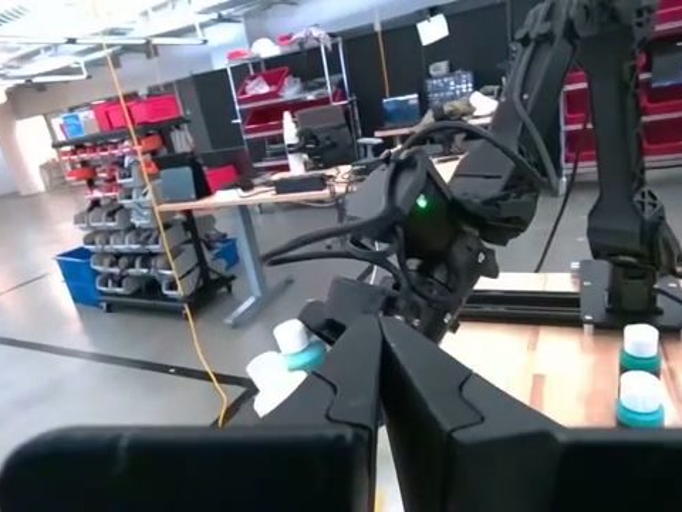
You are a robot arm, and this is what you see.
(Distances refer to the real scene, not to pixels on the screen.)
Straight-line distance, point (293,192) to point (159,54)? Spell it out. Answer: Four hundred fourteen centimetres.
What distance separates point (154,175) from the camera? Spell it out. Answer: Two hundred sixty-seven centimetres.
Compute the depth of point (293,192) in camera coordinates. Spell it out. Answer: Two hundred thirty-four centimetres.
